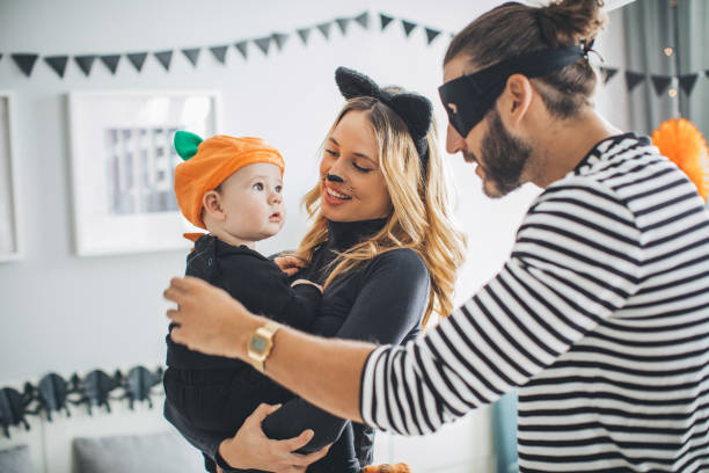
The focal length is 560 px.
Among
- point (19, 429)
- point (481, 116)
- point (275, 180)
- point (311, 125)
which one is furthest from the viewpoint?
point (311, 125)

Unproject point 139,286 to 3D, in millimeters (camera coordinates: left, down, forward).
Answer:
(908, 213, 2373)

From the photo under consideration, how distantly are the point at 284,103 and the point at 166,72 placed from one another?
52cm

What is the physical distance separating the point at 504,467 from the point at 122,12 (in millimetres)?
2761

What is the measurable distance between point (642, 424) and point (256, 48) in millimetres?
2169

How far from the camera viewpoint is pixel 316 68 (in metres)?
2.64

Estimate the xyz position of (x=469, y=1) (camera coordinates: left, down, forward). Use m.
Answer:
(-0.61, -1.24, 2.98)

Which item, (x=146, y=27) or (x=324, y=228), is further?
(x=146, y=27)

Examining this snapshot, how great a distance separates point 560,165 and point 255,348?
62 centimetres

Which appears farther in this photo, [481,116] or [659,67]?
[659,67]

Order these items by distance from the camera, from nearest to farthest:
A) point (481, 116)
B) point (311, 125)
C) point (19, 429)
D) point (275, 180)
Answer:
1. point (481, 116)
2. point (275, 180)
3. point (19, 429)
4. point (311, 125)

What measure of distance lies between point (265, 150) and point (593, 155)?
2.57 feet

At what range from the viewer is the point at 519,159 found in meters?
1.04

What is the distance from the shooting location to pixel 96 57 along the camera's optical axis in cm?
226

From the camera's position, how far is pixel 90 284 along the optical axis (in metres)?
2.30

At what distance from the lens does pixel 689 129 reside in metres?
2.54

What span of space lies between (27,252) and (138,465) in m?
0.94

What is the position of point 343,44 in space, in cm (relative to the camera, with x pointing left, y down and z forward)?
(5, -92, 269)

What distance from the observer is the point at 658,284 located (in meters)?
0.84

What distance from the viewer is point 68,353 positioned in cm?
227

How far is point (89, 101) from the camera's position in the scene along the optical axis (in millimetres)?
2250

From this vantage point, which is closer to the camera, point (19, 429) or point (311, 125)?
point (19, 429)

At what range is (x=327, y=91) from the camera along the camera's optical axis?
2670 mm
